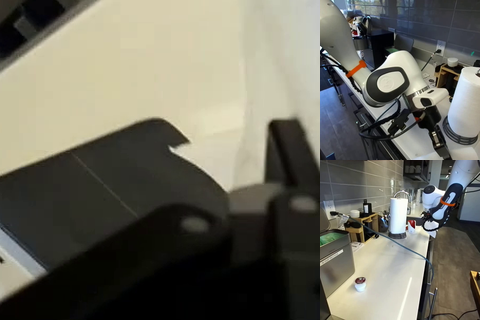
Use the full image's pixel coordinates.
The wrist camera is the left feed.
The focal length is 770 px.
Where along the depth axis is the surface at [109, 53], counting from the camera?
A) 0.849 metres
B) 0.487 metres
B) 0.487 metres
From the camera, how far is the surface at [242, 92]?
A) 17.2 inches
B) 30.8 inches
A) 17.2 inches
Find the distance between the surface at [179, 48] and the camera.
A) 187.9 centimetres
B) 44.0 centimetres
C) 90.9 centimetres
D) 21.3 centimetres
B) 44.0 centimetres
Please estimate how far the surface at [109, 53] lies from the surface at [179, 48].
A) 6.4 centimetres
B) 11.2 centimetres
A) 6.4 centimetres
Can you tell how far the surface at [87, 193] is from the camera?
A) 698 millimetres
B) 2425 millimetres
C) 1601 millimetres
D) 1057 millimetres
A) 698 millimetres
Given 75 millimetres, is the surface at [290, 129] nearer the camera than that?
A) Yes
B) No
B) No
